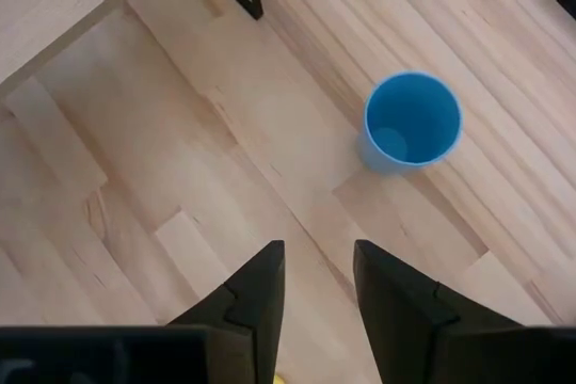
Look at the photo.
For alignment with the short blue cup, is a rightward move of the end effector required?
a. No
b. Yes
-> b
Please estimate how far the short blue cup lies ahead of the gripper tips along its pointing axis.
a. 124 millimetres
b. 272 millimetres
c. 26 millimetres
d. 57 millimetres
-> b
